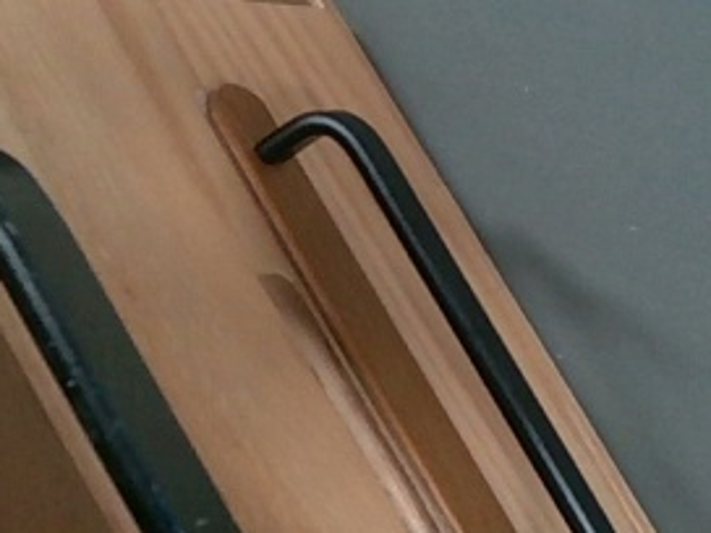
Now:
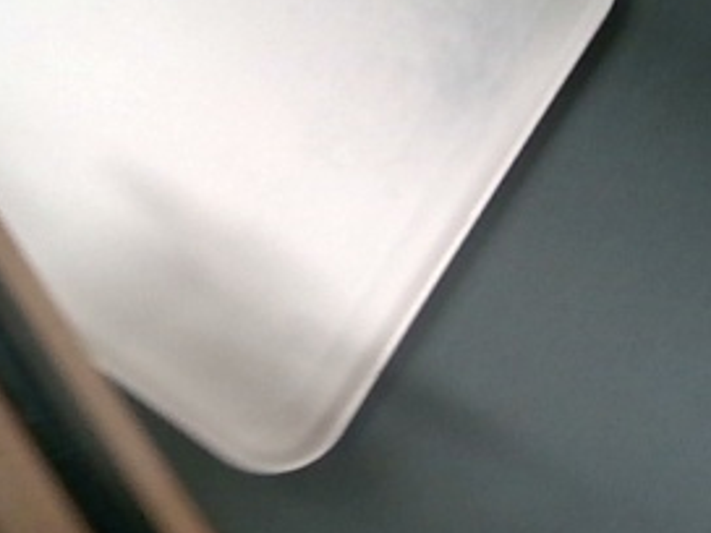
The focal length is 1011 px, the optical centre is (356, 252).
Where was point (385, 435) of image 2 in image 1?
out of view
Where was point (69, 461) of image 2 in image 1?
moved
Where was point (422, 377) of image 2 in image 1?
out of view
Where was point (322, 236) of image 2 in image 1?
out of view
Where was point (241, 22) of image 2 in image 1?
out of view
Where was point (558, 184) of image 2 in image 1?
out of view
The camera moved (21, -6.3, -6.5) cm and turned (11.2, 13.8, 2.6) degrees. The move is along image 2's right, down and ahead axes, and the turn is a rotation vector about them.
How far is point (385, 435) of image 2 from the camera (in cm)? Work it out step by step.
Match in image 1: out of view, so can't triangulate
Depth ≈ 42.6 cm
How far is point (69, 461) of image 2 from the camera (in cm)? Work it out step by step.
Match in image 1: it moved, so can't triangulate
Depth ≈ 15.8 cm
